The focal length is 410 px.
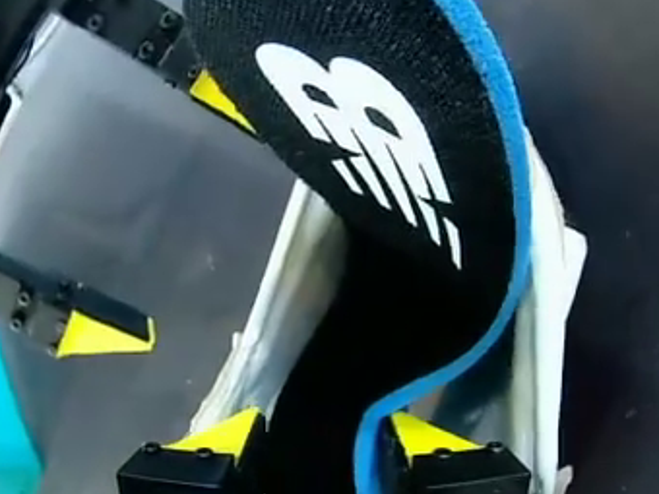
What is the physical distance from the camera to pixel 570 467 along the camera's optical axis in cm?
12.9

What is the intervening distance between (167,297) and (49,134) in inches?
15.77

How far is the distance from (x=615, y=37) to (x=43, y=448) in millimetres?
559

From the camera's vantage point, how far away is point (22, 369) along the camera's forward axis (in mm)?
345

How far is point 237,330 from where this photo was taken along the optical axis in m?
0.223

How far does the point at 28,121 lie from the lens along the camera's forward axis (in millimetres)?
551

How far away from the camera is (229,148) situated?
26.6 cm

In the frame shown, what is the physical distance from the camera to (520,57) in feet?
0.617

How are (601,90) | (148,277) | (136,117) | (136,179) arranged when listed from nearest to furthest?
(601,90) < (148,277) < (136,179) < (136,117)

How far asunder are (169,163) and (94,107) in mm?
212

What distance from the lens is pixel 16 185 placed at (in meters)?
0.489

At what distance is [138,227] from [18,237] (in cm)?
29.5

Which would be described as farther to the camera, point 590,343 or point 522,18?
point 522,18

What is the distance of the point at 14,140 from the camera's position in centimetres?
57.0

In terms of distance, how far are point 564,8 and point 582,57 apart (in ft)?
0.132

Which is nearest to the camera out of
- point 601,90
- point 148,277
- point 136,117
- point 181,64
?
point 181,64

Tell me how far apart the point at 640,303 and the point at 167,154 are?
32.0cm

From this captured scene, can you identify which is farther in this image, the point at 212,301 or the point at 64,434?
the point at 64,434

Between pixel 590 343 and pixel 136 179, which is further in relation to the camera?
pixel 136 179

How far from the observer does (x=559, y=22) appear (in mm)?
182

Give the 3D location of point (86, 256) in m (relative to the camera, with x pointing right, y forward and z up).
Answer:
(-0.217, 0.321, -0.008)

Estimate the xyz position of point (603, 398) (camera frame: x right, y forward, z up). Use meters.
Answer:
(0.114, 0.134, -0.062)

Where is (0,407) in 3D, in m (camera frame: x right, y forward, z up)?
(-0.360, 0.316, -0.174)
